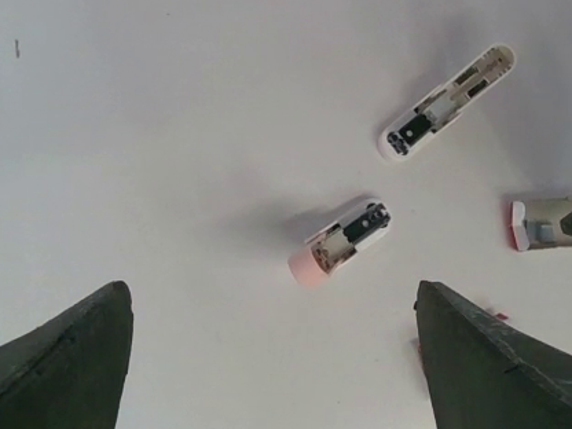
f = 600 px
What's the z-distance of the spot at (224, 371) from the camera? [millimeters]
Roughly 372 millimeters.

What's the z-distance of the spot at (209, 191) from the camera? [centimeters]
Close to 39 centimeters.

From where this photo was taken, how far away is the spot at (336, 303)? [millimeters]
397 millimeters from the camera.

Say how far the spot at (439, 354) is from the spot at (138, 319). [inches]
Looks like 11 inches.

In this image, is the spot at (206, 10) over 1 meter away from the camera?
Nope.

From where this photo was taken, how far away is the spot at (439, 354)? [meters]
0.13 meters.

